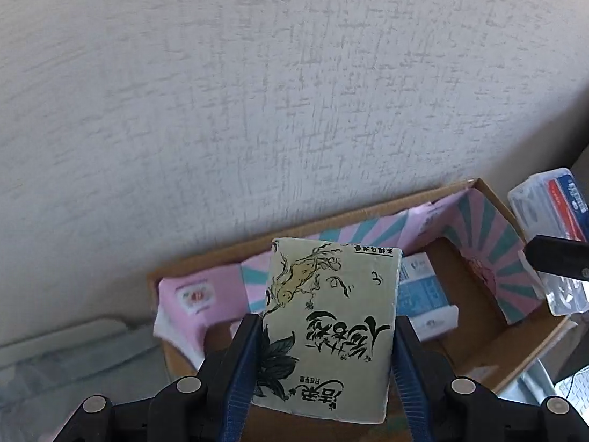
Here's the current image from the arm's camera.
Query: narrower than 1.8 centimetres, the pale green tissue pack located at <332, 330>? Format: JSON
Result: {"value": false}
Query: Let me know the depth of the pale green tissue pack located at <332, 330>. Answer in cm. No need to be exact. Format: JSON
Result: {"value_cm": 10}
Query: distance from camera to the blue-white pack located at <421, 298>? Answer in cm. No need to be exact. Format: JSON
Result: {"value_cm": 31}
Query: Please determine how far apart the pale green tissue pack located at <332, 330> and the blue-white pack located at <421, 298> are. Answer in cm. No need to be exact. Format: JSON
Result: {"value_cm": 23}
